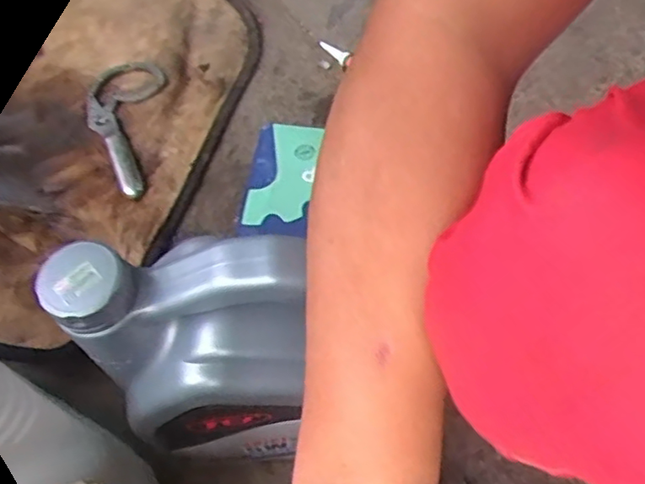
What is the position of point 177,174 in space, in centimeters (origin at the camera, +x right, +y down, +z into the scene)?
(-16.8, -7.8, 71.2)

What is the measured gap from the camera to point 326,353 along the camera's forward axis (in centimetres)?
27.1

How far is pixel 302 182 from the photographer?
1.827 feet

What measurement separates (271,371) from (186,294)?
72 mm

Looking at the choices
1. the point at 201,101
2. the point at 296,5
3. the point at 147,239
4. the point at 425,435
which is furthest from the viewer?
the point at 296,5

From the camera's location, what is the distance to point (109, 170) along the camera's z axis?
0.74 metres

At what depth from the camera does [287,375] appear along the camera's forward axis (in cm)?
36.4

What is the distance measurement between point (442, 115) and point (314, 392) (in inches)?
5.22

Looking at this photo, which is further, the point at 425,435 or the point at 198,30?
the point at 198,30

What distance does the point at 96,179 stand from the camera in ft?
2.37

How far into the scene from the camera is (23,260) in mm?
644

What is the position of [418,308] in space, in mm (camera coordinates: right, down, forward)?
(40, 28, 257)

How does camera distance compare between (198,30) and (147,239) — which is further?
(198,30)

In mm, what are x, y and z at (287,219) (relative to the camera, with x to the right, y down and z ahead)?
(-32, -20, 546)

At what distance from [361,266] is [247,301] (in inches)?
3.52

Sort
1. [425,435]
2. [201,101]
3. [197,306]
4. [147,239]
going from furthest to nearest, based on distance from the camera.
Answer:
[201,101] > [147,239] > [197,306] > [425,435]

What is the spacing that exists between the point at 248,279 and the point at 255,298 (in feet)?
0.06

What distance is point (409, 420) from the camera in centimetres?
25.3

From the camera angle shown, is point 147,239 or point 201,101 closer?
point 147,239

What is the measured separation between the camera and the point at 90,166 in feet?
2.42

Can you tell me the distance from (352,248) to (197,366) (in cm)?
13.2

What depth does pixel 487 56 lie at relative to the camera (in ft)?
0.86

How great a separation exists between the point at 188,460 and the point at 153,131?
405mm
